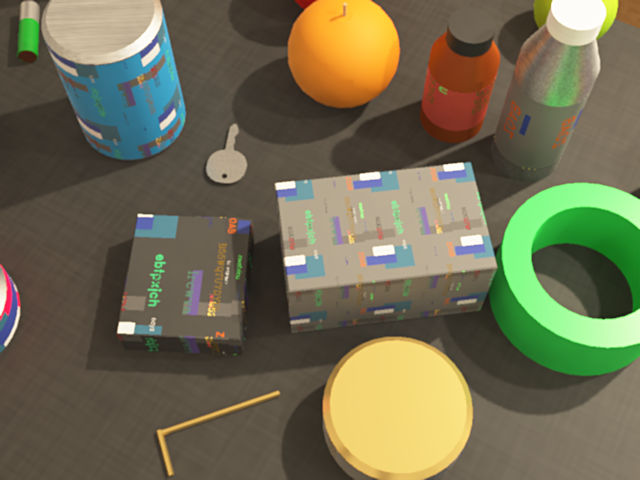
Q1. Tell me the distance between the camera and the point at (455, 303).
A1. approximately 0.527 m

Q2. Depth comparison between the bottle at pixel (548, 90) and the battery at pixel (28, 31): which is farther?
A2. the battery

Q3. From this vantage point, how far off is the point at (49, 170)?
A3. approximately 0.594 m

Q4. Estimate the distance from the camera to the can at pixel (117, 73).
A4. approximately 0.514 m

